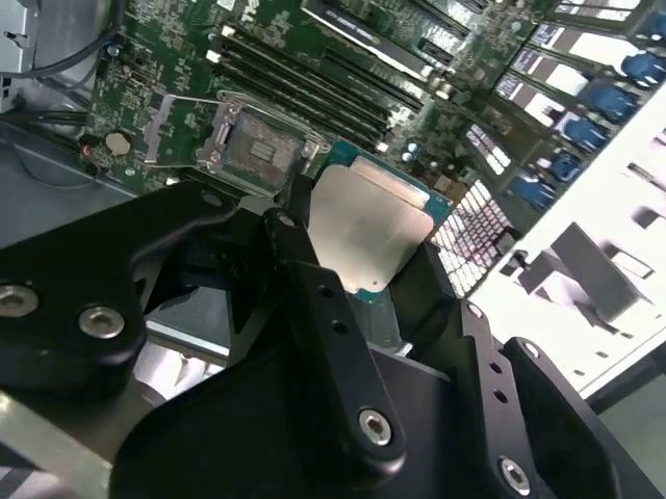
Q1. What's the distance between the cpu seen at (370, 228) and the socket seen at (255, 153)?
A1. Approximately 24.7 cm.

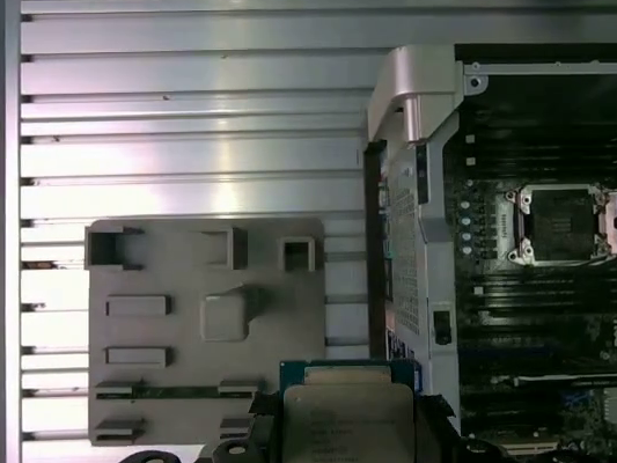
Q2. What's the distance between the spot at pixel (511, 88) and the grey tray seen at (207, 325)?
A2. Approximately 25.4 cm.

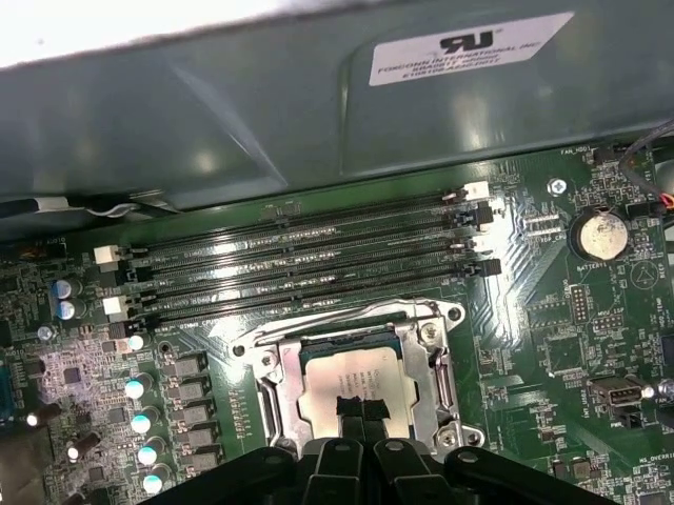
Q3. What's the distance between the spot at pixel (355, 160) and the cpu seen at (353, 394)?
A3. Approximately 9.6 cm.

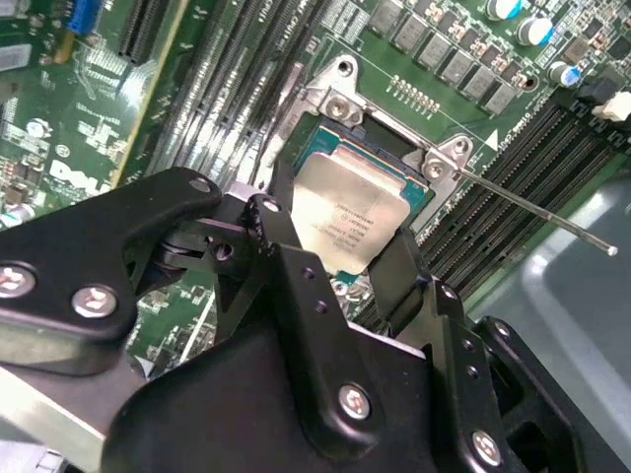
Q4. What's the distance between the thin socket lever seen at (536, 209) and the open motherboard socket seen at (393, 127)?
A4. Approximately 5.9 cm.

